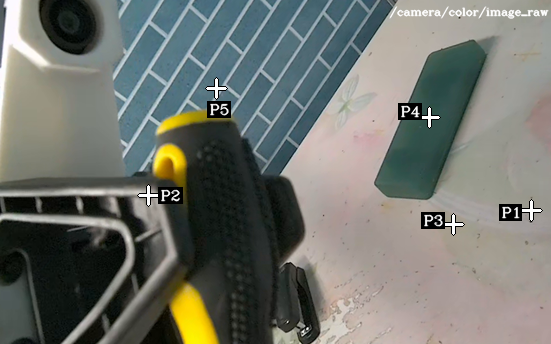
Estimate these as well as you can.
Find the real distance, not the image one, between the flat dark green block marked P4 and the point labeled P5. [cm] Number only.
38.6
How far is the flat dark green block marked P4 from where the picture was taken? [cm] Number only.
48.4
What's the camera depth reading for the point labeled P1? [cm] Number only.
36.2
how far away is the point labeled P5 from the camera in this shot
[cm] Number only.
72.1
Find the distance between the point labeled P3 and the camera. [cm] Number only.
41.3
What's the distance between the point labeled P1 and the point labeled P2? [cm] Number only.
38.3
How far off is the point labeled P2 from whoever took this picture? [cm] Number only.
7.4
